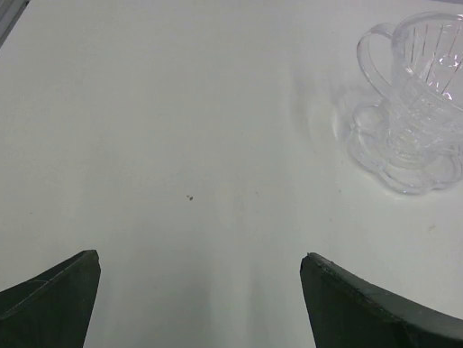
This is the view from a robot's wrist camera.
<question>Measure the gap from the fingertips to the handle seen at column 380, row 85. I need it in cm. Round it.</question>
<answer>About 28 centimeters straight-line.</answer>
